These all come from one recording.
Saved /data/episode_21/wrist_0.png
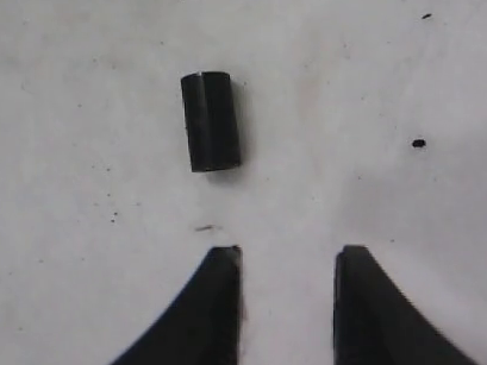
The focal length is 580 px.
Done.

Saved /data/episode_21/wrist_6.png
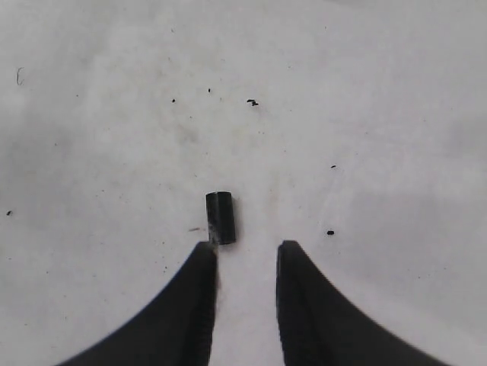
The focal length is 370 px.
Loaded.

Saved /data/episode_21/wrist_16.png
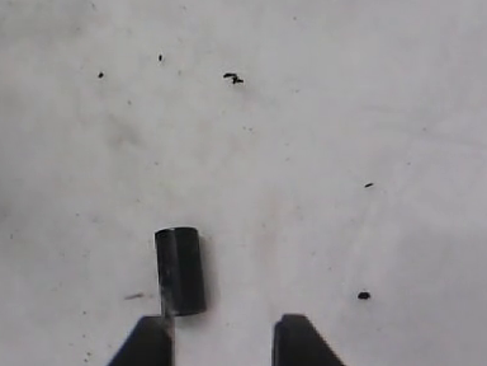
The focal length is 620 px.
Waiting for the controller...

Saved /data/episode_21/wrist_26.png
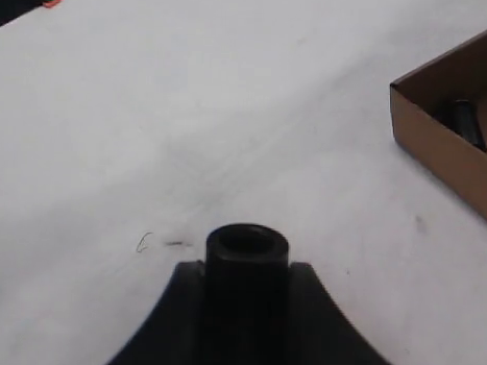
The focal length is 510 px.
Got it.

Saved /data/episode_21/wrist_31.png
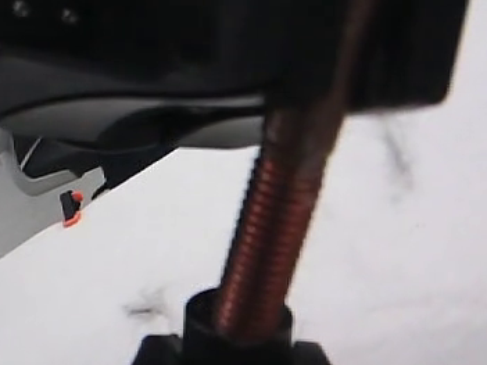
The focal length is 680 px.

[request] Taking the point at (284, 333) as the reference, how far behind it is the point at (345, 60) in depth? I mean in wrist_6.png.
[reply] Around 0.172 meters
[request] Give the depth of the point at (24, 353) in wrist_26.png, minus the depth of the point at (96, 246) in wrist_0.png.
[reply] 0.081 meters
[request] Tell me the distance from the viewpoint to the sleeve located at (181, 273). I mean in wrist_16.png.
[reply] Around 0.245 meters
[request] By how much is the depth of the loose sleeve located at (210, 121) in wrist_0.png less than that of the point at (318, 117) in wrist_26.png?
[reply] 0.170 meters
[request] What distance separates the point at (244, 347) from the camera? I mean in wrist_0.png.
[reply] Around 0.217 meters
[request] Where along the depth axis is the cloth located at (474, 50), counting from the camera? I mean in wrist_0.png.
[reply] Around 0.196 meters
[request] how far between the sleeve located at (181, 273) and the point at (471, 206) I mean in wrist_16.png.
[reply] Around 0.118 meters
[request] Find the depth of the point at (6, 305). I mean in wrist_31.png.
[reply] Around 0.586 meters
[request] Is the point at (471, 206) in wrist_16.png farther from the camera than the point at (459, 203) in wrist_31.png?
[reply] No
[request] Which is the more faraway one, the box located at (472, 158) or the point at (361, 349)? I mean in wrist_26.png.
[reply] The box located at (472, 158)
